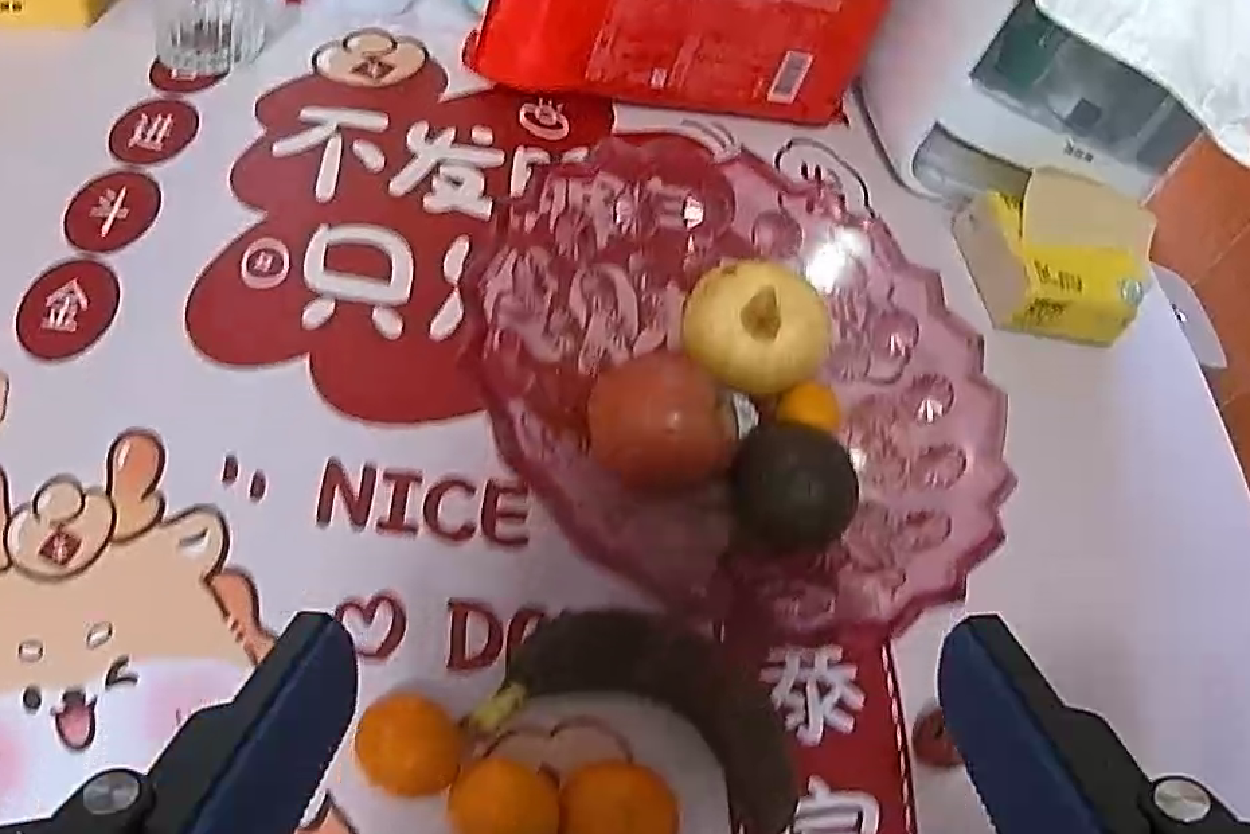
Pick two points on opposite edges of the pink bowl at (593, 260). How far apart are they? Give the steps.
True span ≈ 26.4 cm
Edges: (500, 228), (981, 559)
Span in the image = √((981 - 500)² + (559 - 228)²) = 584 px
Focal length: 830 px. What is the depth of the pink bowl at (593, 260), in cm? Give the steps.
Distance = focal length · true span / span in the image = 830 · 26.4 / 584 = 37.5 cm
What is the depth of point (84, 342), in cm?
32.6
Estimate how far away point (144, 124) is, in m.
0.405
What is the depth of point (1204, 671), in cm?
44.5
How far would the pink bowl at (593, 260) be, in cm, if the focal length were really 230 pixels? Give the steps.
Distance = focal length · true span / span in the image = 230 · 26.4 / 584 = 10.4 cm
